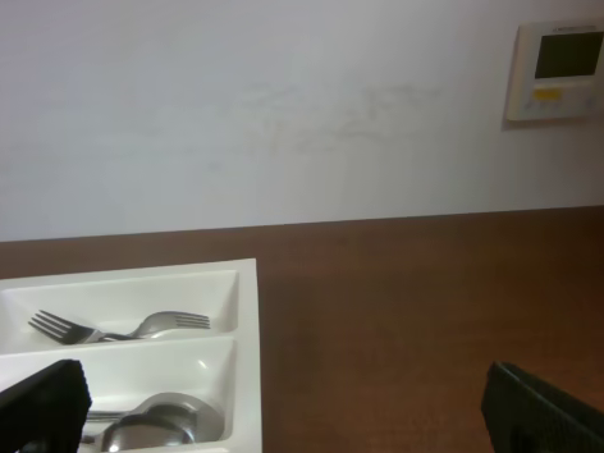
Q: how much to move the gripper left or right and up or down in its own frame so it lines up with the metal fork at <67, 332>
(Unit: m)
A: 0.206 meters left; 0.184 meters down.
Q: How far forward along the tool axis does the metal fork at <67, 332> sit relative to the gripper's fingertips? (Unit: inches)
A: Approx. 9.7 inches.
